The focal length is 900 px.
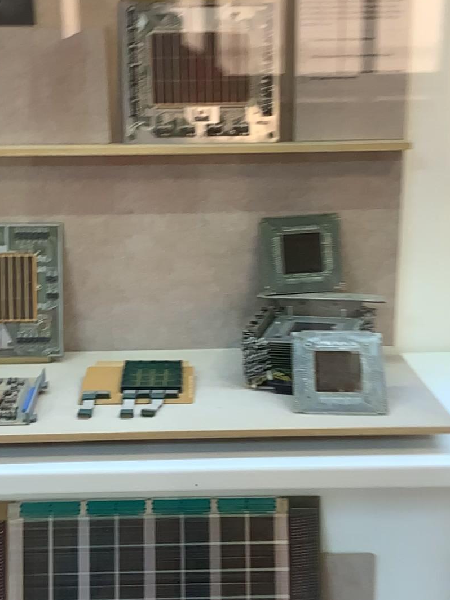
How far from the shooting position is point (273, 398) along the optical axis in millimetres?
1080

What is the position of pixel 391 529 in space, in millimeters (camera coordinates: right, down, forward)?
(255, 351, 1397)

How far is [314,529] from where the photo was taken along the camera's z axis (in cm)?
137

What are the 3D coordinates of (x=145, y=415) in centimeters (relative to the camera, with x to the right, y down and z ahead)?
(-9, 13, 103)

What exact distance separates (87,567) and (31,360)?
0.35 metres

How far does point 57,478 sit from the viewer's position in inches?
38.6

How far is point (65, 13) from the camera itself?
3.76 feet

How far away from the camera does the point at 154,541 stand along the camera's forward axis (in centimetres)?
136

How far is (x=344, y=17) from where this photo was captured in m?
1.15

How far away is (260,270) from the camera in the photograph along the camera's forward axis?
48.5 inches

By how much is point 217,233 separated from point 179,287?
0.09 m

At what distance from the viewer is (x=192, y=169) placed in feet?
3.96

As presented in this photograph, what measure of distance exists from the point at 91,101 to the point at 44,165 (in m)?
0.10

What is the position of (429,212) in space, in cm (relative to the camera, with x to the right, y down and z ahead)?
(28, -12, 124)

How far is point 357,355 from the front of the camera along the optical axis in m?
1.07
